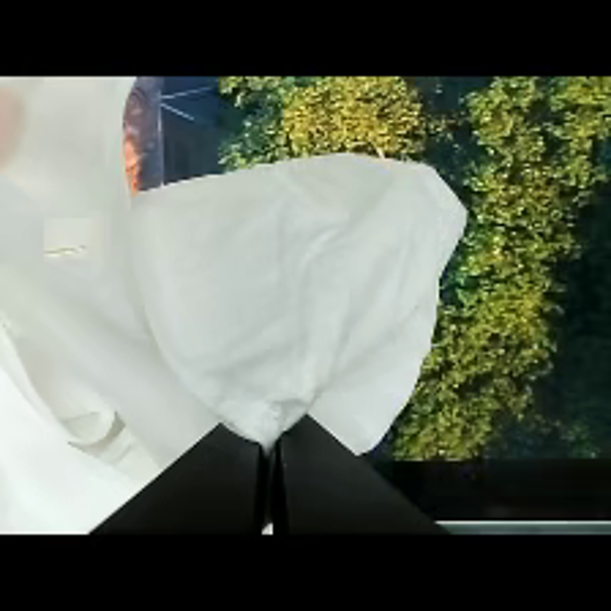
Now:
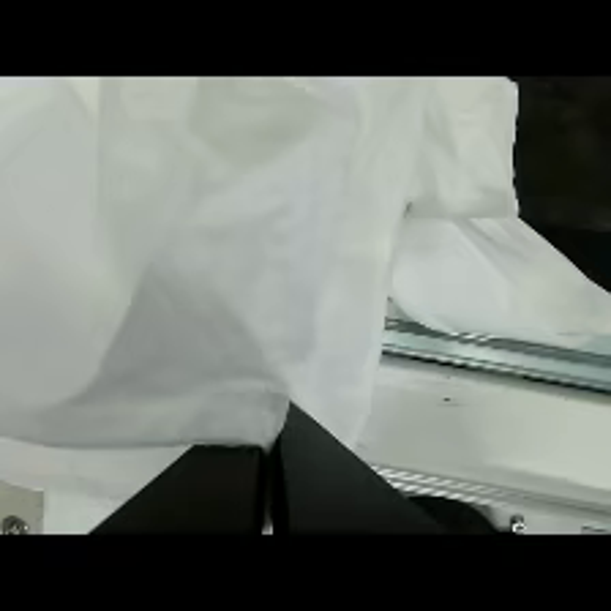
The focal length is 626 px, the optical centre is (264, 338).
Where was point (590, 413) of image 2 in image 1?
out of view
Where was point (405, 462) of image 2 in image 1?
out of view
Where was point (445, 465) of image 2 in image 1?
out of view
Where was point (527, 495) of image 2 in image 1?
out of view
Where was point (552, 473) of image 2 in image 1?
out of view
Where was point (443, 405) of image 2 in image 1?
out of view
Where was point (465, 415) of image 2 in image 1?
out of view
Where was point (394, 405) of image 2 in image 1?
out of view
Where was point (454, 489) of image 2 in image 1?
out of view
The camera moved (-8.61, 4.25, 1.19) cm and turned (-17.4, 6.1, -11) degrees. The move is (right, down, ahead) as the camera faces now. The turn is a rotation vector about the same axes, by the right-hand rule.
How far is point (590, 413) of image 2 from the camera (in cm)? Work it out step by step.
In image 1: out of view, so can't triangulate
Estimated depth ≈ 38.3 cm
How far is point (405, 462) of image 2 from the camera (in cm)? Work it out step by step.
In image 1: out of view, so can't triangulate
Estimated depth ≈ 40.9 cm
